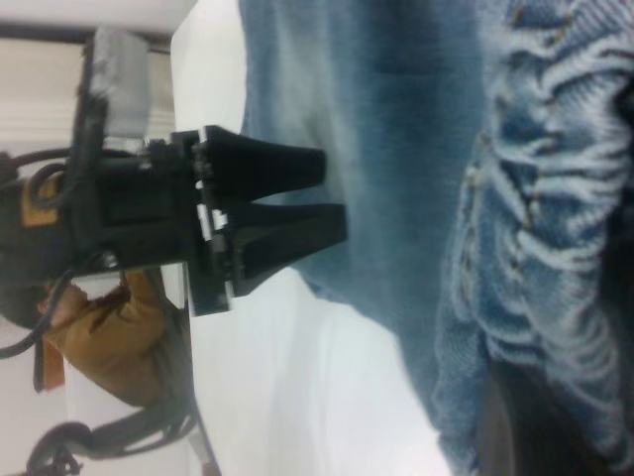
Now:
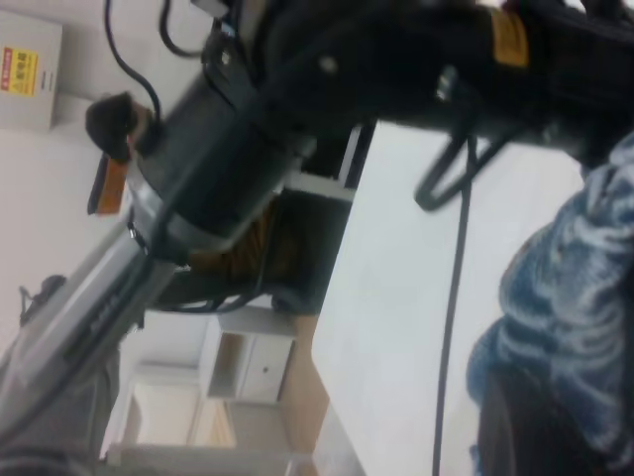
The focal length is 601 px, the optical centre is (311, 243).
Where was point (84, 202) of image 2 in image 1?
[29, 384]
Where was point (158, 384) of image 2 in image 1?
out of view
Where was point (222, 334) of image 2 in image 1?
[201, 468]
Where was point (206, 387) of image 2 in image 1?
out of view
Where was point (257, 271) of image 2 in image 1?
hidden
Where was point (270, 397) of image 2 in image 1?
out of view
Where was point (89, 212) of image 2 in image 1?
[37, 390]
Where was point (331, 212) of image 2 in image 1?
hidden
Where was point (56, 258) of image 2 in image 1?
[18, 448]
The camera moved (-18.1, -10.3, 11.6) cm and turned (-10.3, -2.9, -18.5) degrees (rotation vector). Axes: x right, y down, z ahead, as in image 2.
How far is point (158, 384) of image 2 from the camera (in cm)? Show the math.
Same point in image 1: out of view, so can't triangulate
Depth by eye ≈ 340.6 cm
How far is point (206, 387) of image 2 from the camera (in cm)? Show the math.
Same point in image 1: out of view, so can't triangulate
Depth by eye ≈ 329.8 cm
